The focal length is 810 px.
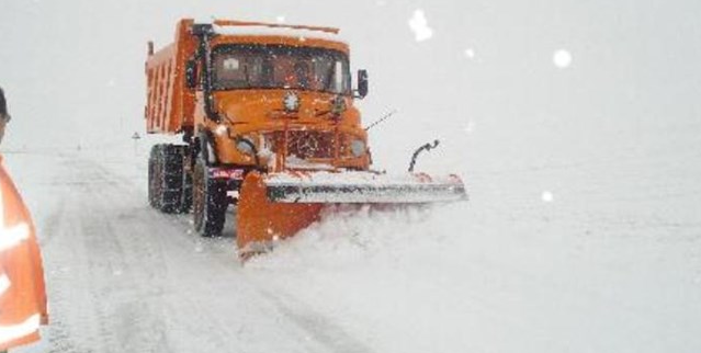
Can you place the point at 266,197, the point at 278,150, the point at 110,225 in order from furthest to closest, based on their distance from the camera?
the point at 110,225
the point at 278,150
the point at 266,197

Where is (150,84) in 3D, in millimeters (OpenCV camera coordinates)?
(-3473, -1593, 14136)

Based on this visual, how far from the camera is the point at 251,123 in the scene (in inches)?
361

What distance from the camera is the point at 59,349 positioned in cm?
484

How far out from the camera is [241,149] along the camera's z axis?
29.7 ft

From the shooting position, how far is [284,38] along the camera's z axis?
10142 mm

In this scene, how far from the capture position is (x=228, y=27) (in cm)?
1005

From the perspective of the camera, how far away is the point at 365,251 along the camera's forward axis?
7.83 m

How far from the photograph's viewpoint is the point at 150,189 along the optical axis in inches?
535

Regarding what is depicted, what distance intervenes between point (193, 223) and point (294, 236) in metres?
2.99

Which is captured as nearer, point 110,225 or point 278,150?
point 278,150

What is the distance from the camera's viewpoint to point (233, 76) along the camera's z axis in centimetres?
989

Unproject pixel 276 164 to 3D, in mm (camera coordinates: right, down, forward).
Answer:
(-768, -120, 8482)

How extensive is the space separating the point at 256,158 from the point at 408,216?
5.95 ft

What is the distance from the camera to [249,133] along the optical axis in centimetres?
897

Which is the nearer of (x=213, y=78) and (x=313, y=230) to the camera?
(x=313, y=230)

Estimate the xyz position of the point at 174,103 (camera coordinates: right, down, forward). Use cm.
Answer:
(-253, -105, 1170)

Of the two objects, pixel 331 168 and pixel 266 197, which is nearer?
pixel 266 197

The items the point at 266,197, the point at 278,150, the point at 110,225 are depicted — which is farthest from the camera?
the point at 110,225

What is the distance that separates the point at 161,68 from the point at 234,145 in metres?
4.19

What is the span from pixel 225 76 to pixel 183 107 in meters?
1.79

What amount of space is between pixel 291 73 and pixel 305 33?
2.21ft

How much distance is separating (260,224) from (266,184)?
1.70ft
